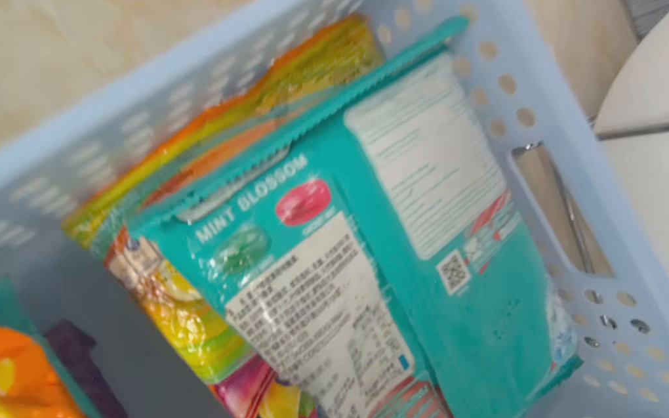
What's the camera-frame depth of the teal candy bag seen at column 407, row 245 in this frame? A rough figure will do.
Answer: Around 6in.
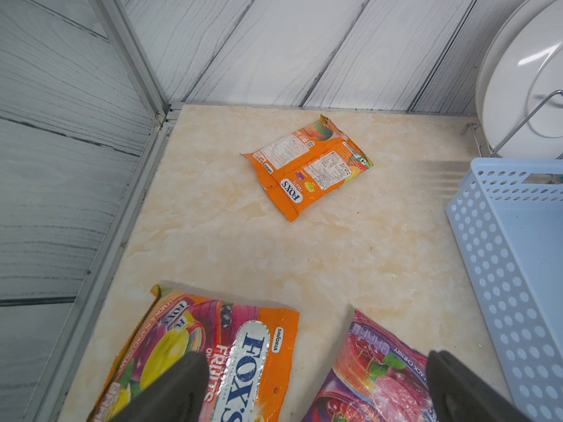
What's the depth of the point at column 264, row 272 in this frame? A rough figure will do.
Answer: Around 11in.
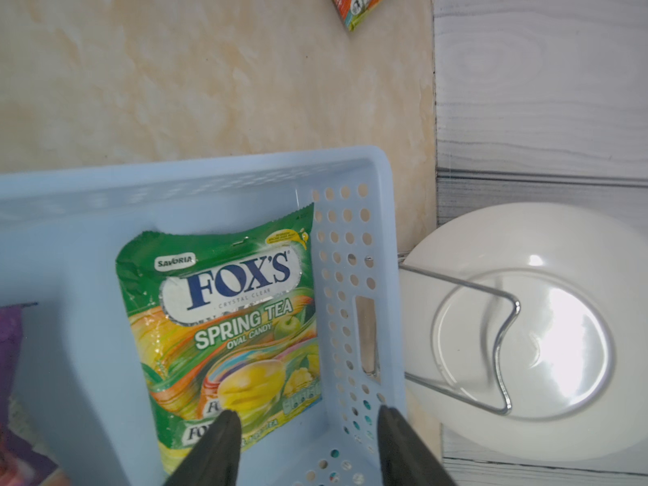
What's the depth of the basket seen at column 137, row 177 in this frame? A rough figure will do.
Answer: Around 3in.
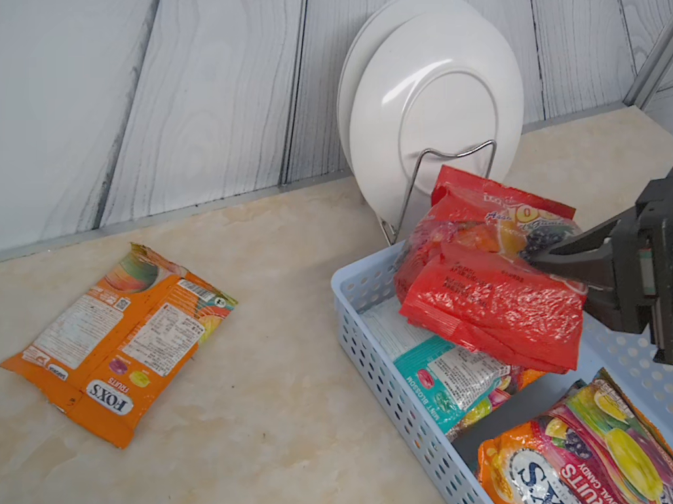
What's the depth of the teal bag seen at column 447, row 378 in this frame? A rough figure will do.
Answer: Around 14in.
